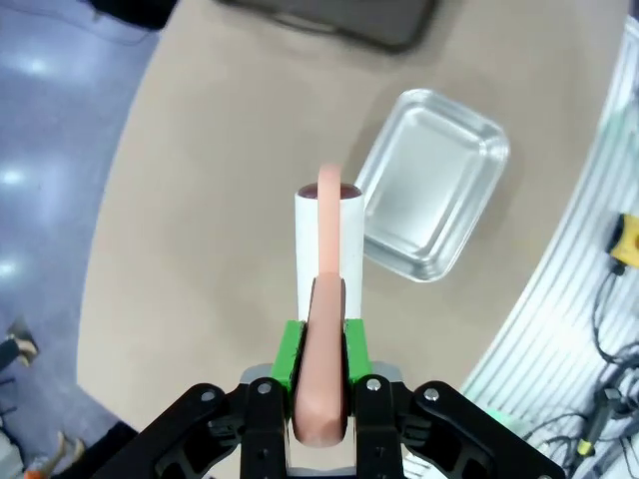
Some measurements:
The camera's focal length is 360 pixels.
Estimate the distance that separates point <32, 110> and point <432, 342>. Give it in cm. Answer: 217.9 cm
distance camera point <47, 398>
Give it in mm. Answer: 1877 mm
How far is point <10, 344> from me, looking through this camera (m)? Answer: 1.707 m
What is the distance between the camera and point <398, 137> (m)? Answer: 0.394 m
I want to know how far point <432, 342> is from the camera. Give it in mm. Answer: 437 mm
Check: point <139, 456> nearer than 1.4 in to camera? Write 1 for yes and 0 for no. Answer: 0
